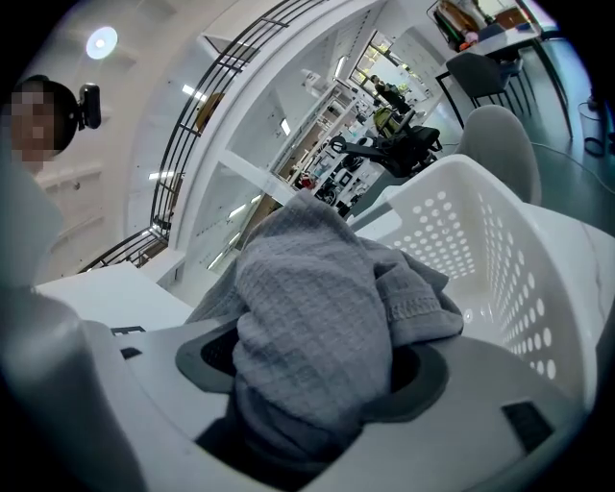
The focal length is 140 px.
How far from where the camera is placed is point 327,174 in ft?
7.703

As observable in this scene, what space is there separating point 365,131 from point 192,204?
3546 millimetres

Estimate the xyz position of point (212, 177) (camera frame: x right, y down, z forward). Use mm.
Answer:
(-1744, -1247, 2309)

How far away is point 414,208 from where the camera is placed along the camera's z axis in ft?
0.459

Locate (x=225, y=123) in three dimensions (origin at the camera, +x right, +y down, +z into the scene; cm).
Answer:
(-134.0, -200.0, 181.4)

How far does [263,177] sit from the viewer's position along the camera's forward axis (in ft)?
7.606

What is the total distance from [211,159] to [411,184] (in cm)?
299.7

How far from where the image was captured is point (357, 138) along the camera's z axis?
83.82 inches

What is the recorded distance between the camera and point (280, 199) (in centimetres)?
248.7

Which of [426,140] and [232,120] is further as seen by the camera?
[232,120]

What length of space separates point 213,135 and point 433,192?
3009mm

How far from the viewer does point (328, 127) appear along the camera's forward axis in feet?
6.596

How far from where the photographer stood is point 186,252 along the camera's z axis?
117.57 inches

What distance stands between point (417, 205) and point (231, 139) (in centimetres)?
291.0

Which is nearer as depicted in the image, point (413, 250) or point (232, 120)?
point (413, 250)

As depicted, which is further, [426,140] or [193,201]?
[193,201]

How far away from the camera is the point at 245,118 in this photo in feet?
6.199

